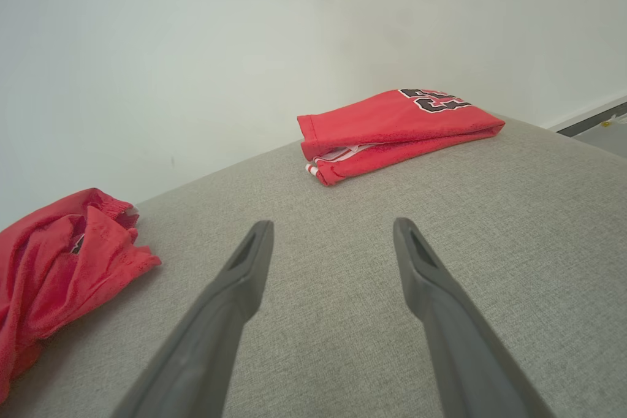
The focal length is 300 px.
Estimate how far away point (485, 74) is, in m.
0.673
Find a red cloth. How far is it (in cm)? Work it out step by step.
Pixel: (407, 122)
Opposite edges: (304, 154), (474, 106)
Apparent size = sqrt((474 - 304)**2 + (154 - 106)**2) = 177 px
Actual size ~ 20.0 cm
Distance from the camera = focal length * actual size / apparent size = 300 * 20.0 / 177 = 33.9 cm
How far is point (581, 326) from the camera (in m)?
0.150
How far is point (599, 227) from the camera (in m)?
0.194
